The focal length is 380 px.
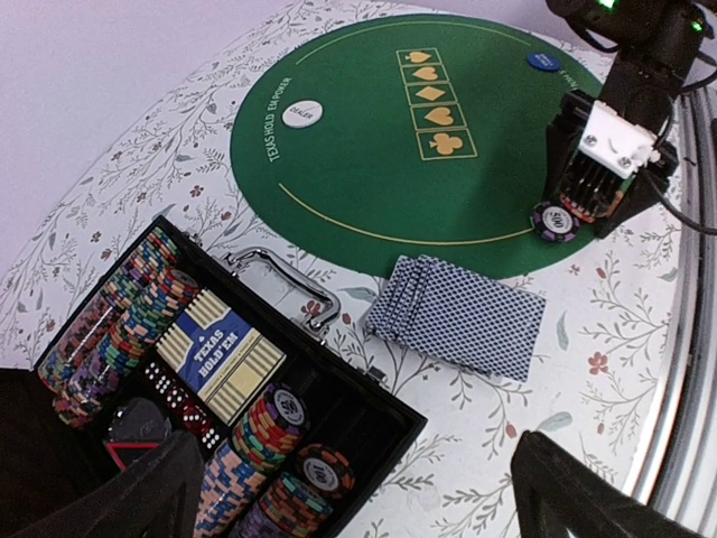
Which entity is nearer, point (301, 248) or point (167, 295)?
point (167, 295)

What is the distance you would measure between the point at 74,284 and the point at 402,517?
401mm

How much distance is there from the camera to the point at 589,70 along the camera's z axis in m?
0.416

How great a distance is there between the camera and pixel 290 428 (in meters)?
0.222

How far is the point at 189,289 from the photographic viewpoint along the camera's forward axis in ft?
0.941

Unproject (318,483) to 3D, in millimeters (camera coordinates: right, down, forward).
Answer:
(-23, 139, 215)

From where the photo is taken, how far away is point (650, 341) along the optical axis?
0.787 ft

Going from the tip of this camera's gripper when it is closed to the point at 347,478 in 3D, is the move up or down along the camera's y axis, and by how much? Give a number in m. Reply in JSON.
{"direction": "down", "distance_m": 0.075}

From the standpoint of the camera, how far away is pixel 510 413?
0.776ft

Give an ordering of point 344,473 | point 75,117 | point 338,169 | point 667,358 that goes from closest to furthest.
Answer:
point 344,473, point 667,358, point 338,169, point 75,117

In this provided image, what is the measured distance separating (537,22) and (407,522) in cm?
67.2

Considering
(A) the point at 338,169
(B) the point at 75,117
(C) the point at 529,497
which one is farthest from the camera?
(B) the point at 75,117

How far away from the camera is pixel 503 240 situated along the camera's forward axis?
0.303 metres

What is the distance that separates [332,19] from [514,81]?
33.7 centimetres

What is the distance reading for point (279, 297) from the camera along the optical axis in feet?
1.008

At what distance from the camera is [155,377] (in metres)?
0.263

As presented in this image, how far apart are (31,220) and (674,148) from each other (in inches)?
28.80

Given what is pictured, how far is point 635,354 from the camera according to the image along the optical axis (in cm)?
23.8

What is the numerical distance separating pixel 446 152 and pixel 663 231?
234 millimetres

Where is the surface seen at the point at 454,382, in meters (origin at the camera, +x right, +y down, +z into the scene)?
(0.069, 0.083, 0.254)

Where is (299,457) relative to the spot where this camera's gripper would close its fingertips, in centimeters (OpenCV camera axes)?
(-3.5, 6.9, 12.3)

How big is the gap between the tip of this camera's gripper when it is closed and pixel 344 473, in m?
0.130

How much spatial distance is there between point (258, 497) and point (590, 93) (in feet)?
1.781

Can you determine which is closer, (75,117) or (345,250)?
(345,250)

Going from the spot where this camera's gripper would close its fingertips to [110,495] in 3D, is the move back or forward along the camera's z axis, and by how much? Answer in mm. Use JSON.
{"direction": "back", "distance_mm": 37}

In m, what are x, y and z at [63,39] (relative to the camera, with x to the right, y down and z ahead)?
(-0.378, -0.291, 0.334)
